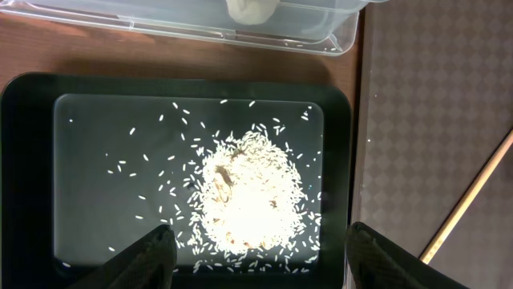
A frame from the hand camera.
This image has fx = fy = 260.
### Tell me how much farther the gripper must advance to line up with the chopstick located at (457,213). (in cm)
I'd say 13.2 centimetres.

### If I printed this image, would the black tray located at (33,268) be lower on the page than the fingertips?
Yes.

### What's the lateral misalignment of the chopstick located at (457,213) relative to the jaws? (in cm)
Maybe 20.0 centimetres to the right.

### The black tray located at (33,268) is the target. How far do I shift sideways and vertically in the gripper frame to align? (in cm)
Move the gripper 19.1 centimetres to the left and 11.8 centimetres down.

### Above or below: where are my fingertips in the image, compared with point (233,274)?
In the image, the fingertips are above point (233,274).

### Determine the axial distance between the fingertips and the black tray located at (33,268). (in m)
0.079 metres in the pointing direction.

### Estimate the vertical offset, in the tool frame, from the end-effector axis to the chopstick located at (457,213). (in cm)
In the end effector's frame, the vertical correction needed to align with the chopstick located at (457,213) is 10.4 centimetres down.

